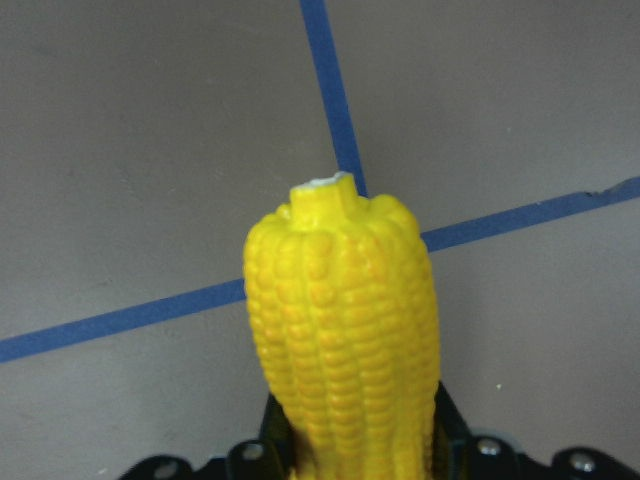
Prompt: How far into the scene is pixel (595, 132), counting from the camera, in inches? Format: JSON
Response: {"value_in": 8.2}

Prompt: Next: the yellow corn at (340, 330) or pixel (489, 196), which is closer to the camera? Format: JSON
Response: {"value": "yellow corn at (340, 330)"}

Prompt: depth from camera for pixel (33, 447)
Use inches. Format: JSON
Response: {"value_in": 8.3}

